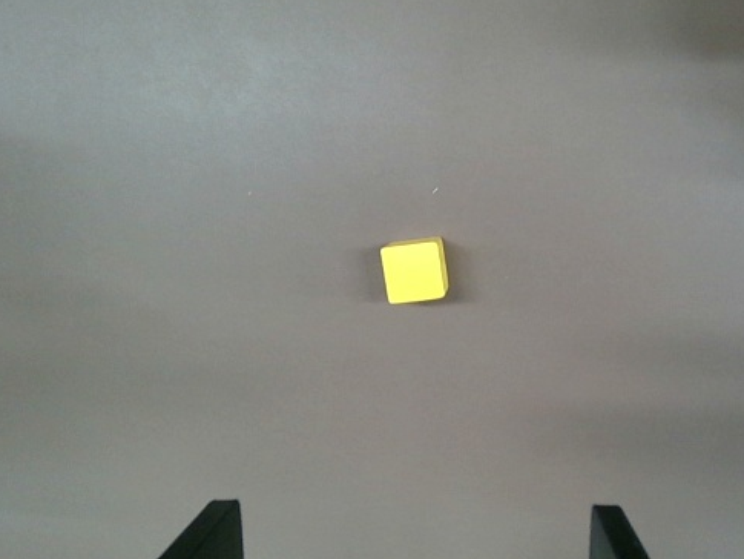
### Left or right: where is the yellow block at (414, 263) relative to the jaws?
Left

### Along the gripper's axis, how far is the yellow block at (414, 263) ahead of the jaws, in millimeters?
348 millimeters

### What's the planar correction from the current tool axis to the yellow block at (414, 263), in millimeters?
25 millimeters to the left; 54 millimeters up

